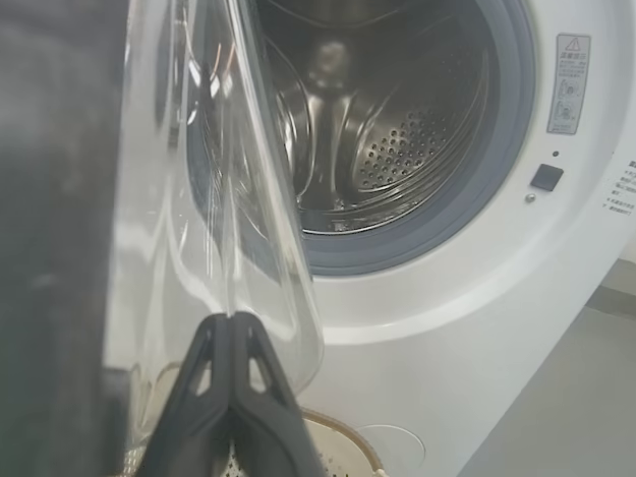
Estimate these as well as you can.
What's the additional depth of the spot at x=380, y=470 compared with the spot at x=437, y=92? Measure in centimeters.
7.6 cm
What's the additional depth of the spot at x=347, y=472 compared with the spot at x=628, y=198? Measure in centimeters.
8.1 cm
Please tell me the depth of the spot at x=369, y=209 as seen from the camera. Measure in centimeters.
52.7 cm
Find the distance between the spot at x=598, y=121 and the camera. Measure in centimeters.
45.5 cm
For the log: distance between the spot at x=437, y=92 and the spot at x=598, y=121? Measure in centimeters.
13.4 cm
